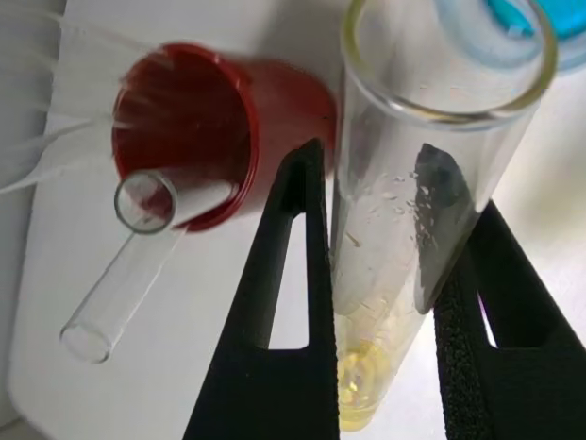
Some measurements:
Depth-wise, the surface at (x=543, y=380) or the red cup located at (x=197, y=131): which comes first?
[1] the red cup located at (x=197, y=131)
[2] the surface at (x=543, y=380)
[2] the surface at (x=543, y=380)
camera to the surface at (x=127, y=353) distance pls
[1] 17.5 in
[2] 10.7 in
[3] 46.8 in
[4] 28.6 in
[1] 17.5 in
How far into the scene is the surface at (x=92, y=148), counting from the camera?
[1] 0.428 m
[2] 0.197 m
[1] 0.428 m
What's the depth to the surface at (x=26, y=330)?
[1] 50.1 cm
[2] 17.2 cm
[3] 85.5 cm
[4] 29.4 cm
[1] 50.1 cm
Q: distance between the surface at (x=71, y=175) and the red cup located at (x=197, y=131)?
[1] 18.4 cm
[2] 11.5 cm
[1] 18.4 cm
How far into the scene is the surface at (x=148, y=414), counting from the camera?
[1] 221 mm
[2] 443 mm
[2] 443 mm
